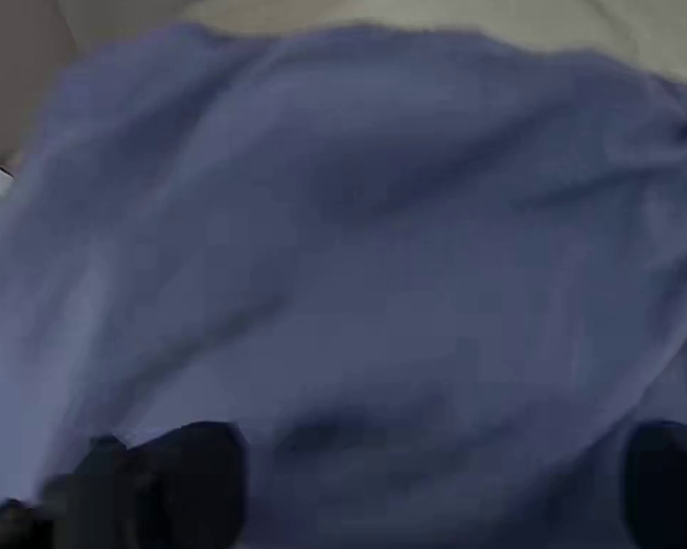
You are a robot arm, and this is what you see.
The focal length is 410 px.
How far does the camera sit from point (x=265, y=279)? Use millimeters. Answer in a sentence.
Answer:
From where the picture was taken, point (x=265, y=279) is about 138 millimetres away.
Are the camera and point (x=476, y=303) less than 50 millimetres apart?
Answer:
no
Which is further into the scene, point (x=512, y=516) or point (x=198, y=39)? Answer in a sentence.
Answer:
Between point (x=512, y=516) and point (x=198, y=39), the object deeper in the scene is point (x=198, y=39).
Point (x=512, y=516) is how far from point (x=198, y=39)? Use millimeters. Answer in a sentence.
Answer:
Point (x=512, y=516) lies at a distance from point (x=198, y=39) of about 301 millimetres.
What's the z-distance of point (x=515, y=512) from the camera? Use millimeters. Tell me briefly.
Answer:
The camera depth at point (x=515, y=512) is 91 millimetres.
